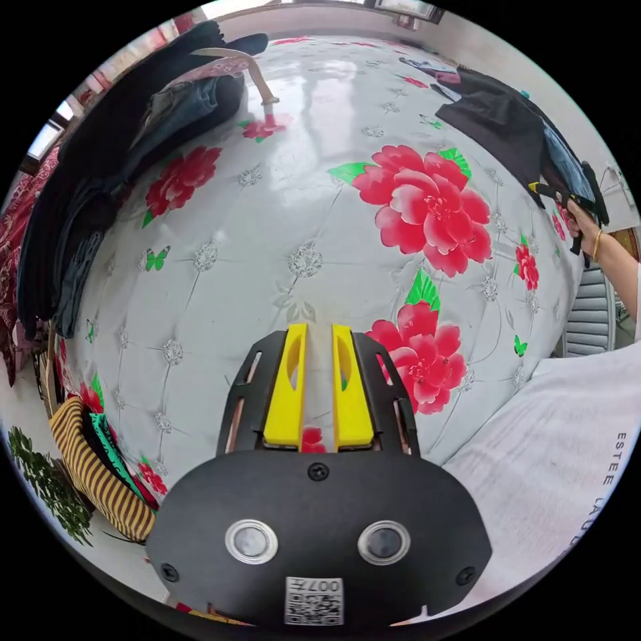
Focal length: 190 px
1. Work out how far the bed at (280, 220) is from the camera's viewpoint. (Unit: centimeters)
18.9
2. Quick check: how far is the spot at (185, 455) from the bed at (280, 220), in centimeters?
34.6
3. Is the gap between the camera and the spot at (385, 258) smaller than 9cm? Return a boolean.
false
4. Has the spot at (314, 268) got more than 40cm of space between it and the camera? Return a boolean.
false
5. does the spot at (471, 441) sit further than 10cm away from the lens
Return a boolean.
true
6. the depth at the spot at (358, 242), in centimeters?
18.9
